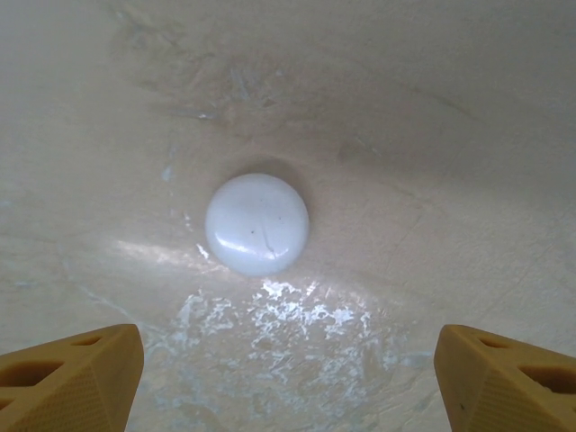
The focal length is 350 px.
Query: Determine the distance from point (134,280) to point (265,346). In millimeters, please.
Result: Approx. 81 mm.
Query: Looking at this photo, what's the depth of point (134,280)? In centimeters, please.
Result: Approx. 19.3 cm.
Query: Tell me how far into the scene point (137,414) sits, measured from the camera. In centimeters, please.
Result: Approx. 21.4 cm.
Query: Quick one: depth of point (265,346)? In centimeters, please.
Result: Approx. 19.5 cm.
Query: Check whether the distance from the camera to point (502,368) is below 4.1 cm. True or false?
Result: False.
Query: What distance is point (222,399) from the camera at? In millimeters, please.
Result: Approx. 206 mm.
